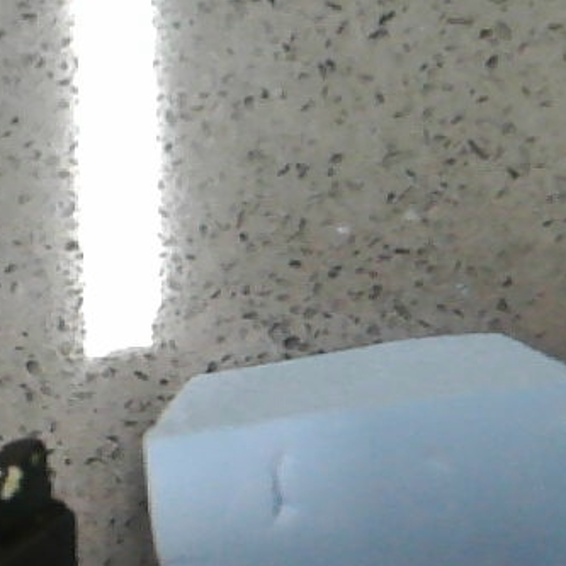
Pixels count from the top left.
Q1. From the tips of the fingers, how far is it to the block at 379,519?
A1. 0.010 m.

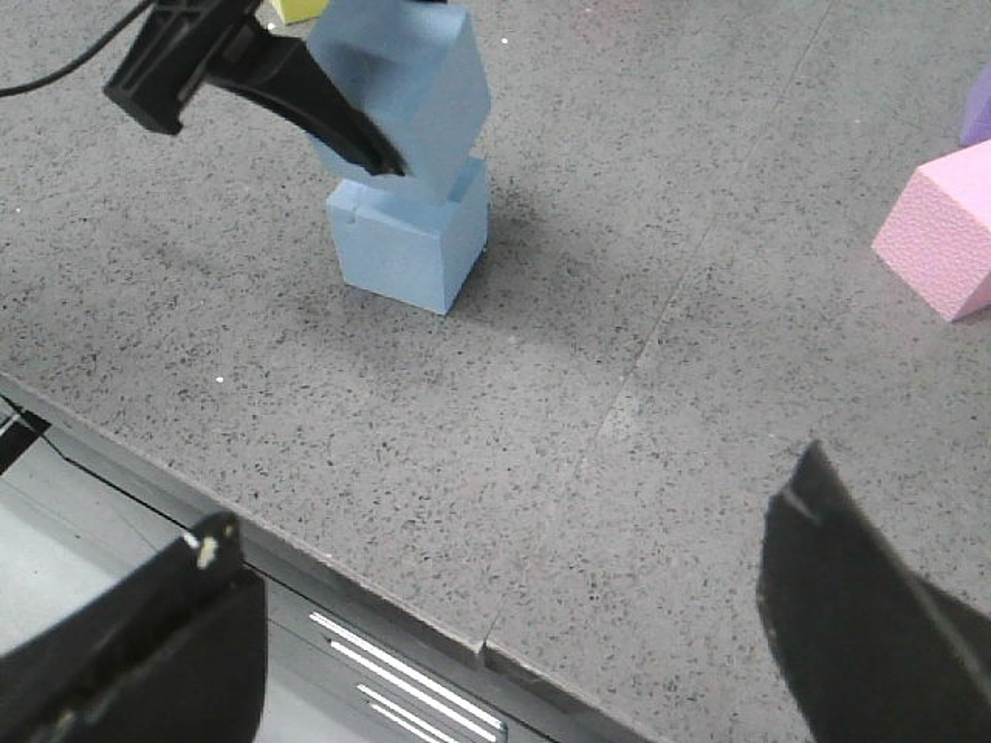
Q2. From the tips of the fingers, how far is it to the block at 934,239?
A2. 0.363 m.

